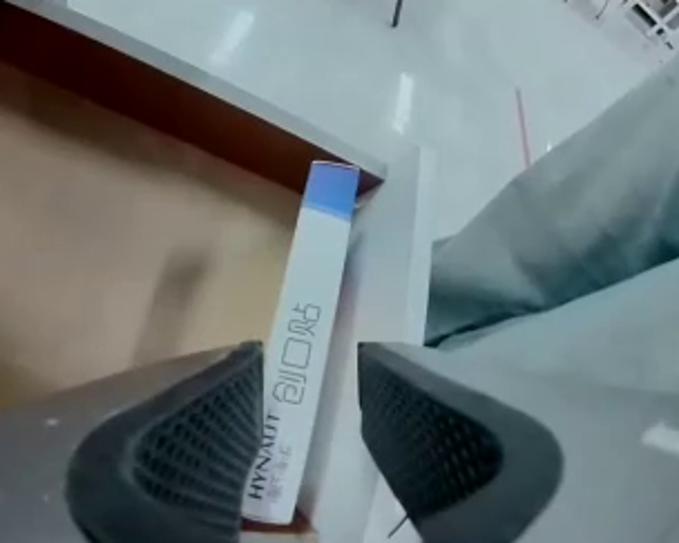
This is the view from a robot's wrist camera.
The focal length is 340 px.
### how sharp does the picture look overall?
a bit soft and blurry

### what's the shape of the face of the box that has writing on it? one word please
rectangular

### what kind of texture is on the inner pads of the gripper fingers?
the dark pads have a grid-like, bumpy texture.

### Checking: how far is the surface at 394,43 from my camera right now?
106.2 cm

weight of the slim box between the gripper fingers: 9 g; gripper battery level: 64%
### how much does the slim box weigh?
the slim box weighs 9 g.

